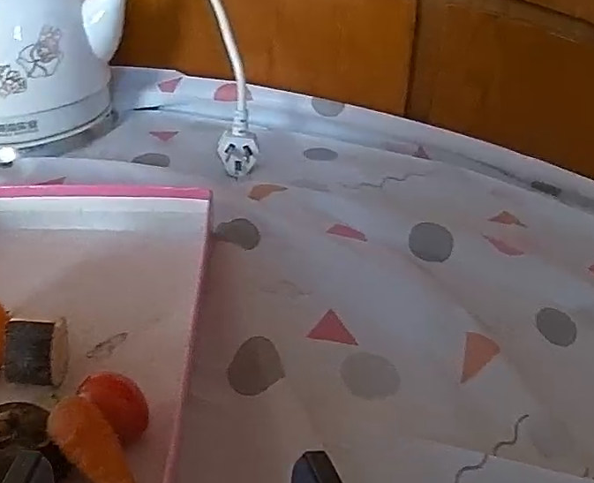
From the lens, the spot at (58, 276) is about 0.284m away.
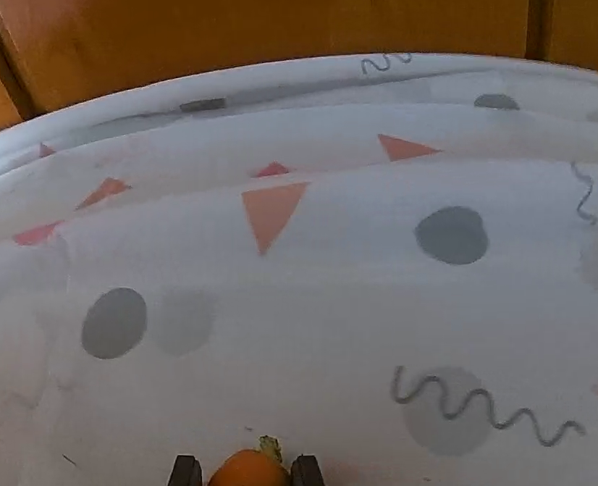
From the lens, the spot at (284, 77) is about 0.278m away.
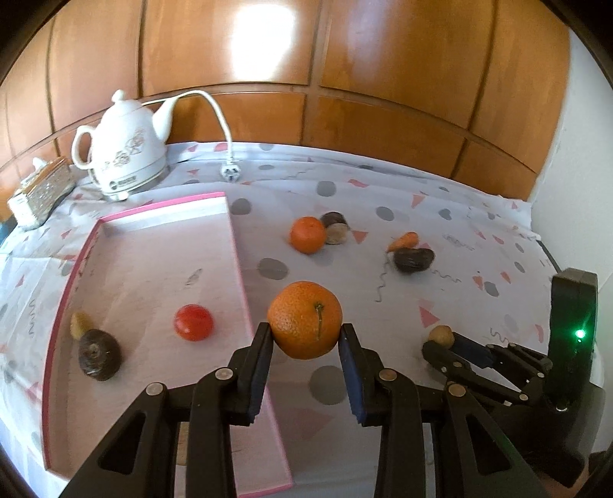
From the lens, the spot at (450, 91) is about 0.332m away.
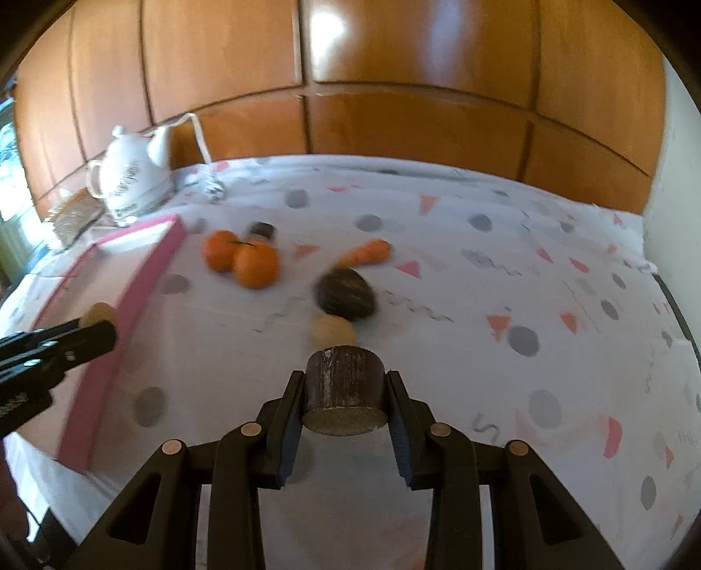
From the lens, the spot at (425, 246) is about 0.265m away.
